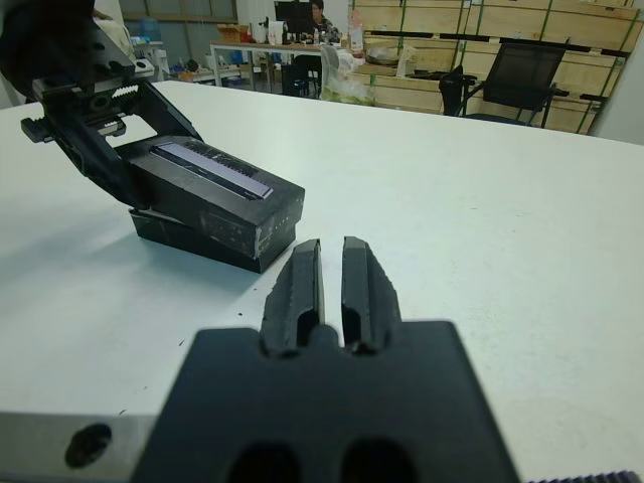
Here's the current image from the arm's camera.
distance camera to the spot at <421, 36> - 2344 mm
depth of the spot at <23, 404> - 118 mm
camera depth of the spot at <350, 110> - 622 mm
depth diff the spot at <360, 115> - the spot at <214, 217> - 405 mm
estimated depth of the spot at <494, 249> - 225 mm
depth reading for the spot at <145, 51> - 2923 mm
